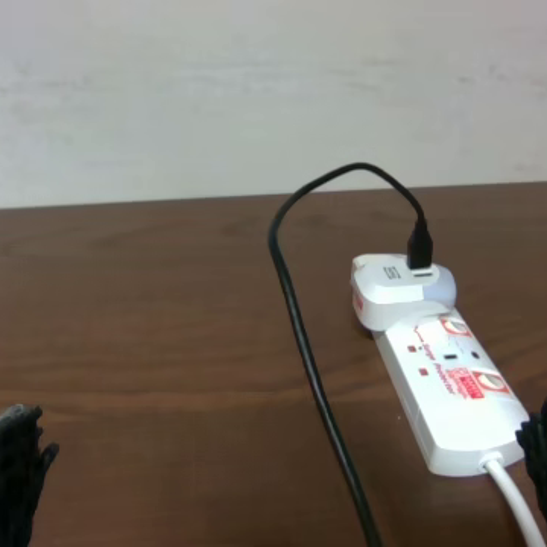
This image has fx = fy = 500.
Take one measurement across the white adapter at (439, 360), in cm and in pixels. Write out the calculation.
Real size ~ 15.2 cm
Edge pixels: (390, 255), (489, 465)
Size in pixels = sqrt((489 - 390)**2 + (465 - 255)**2) = 232 px
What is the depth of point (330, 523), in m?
0.250
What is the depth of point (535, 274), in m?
0.449
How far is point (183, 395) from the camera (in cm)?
33.0
